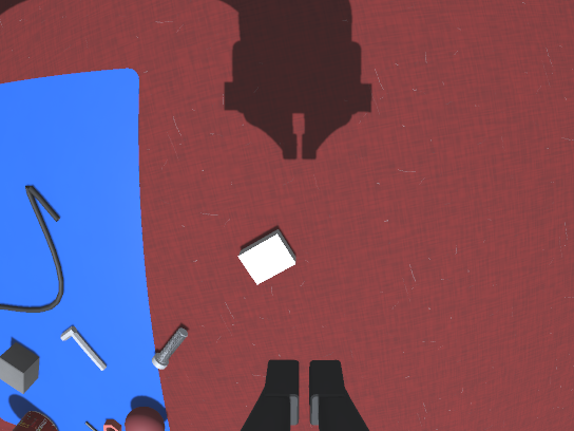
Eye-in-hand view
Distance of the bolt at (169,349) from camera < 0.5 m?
yep

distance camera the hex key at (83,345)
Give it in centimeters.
around 33.8 cm

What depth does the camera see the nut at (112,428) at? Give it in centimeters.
around 37.3 cm

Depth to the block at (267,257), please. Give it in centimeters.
around 29.8 cm

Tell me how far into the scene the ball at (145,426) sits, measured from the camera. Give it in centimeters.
around 32.5 cm

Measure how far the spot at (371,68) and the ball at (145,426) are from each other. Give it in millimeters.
around 382 mm

